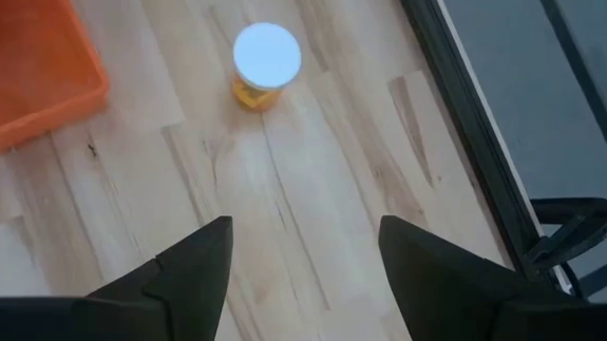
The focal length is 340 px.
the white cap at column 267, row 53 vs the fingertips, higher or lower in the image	higher
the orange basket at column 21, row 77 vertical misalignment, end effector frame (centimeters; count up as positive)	3.1
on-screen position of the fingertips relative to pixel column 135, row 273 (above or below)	above
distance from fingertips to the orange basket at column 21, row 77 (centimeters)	26.0
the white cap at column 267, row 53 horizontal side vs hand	left
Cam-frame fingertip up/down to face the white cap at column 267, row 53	up
